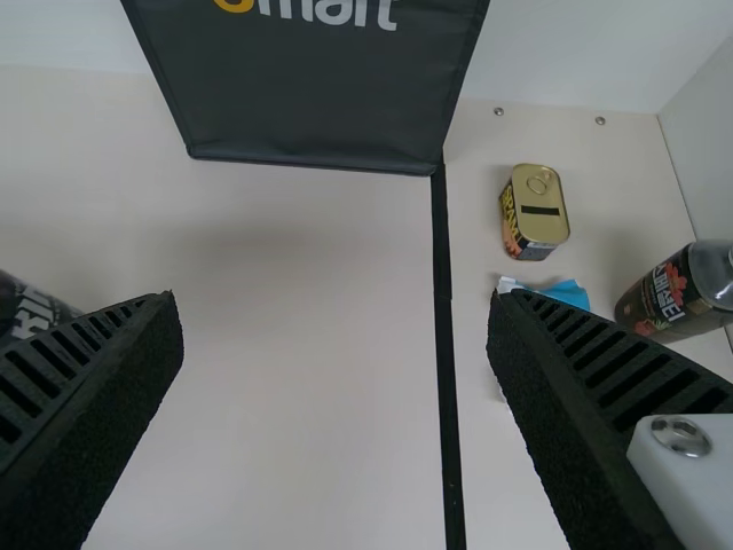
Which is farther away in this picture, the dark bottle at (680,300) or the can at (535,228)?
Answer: can
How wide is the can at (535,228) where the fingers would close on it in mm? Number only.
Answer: 65
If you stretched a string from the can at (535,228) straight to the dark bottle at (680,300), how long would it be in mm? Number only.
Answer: 143
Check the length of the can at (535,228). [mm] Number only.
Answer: 107
